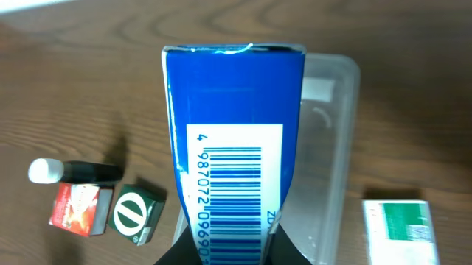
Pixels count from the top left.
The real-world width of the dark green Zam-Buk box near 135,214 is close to 2.6 inches.
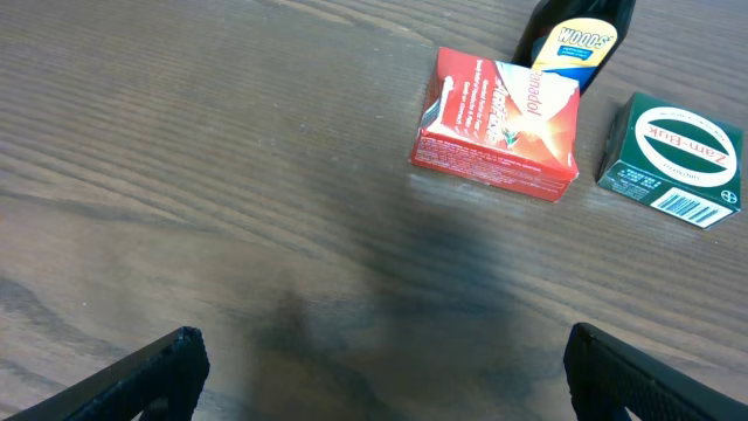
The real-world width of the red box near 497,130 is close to 3.2 inches.
